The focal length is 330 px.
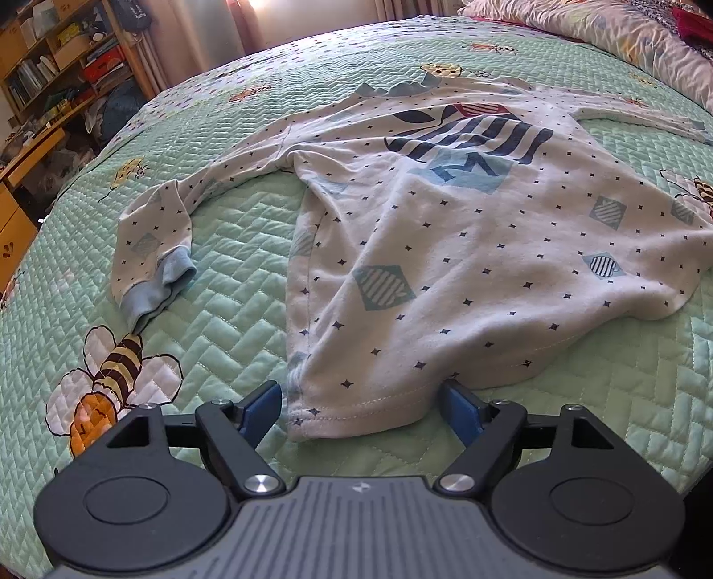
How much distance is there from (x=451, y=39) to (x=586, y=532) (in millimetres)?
986

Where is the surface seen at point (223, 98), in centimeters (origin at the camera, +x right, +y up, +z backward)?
(-32.4, 49.9, -63.0)

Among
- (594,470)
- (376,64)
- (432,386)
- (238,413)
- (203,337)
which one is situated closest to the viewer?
(594,470)

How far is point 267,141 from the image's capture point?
33.7 cm

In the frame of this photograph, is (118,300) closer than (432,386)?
No

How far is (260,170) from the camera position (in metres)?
0.30

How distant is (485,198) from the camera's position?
0.21 m

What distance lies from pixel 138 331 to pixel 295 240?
14.2 centimetres

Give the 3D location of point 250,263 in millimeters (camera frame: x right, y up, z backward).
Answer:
(-78, 31, -228)

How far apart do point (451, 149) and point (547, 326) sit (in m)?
0.18

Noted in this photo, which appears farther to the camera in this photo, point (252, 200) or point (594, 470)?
point (252, 200)

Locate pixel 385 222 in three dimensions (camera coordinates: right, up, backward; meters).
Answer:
(0.015, 0.050, -0.193)

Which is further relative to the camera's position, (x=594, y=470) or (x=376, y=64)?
(x=376, y=64)

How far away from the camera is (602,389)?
5.30 inches

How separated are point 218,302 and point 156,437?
0.15m

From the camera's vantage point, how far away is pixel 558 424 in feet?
0.27

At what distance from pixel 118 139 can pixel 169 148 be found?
590 millimetres

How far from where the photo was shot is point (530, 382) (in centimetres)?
14.8

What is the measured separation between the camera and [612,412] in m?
0.13

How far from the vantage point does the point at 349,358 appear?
0.521 feet

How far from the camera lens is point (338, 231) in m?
0.21

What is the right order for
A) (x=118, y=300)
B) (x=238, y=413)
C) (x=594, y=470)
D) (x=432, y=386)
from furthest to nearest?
(x=118, y=300) > (x=432, y=386) > (x=238, y=413) > (x=594, y=470)

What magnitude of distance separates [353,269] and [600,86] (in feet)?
2.03
